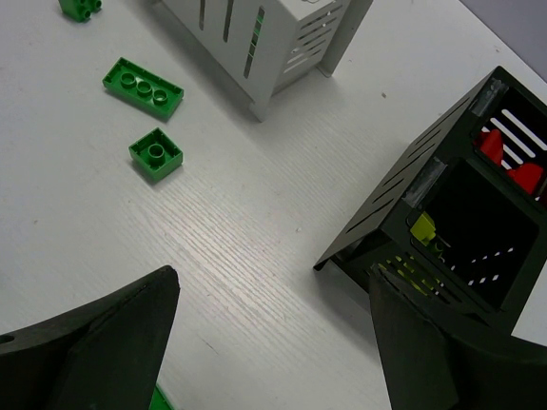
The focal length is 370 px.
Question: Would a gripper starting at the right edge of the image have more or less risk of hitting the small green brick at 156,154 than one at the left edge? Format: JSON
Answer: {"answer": "less"}

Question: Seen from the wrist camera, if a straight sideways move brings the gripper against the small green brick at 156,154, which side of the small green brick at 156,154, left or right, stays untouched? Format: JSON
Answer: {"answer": "left"}

